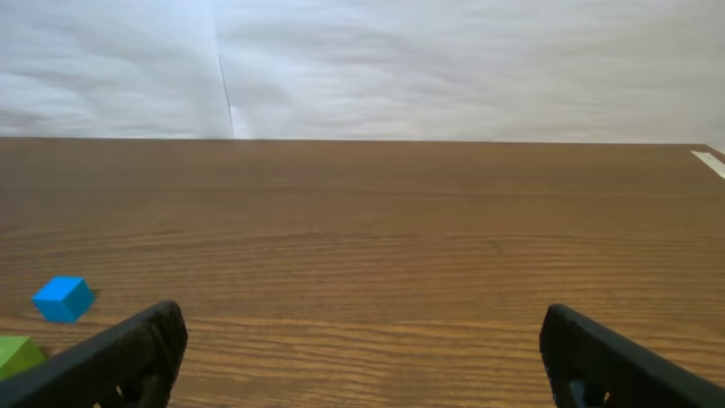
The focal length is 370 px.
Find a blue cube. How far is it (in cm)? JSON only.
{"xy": [64, 299], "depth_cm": 29.9}
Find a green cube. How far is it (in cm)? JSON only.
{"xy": [20, 355], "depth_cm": 25.9}
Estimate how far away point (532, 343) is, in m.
0.296
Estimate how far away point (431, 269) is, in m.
0.370
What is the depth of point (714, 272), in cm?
36.7
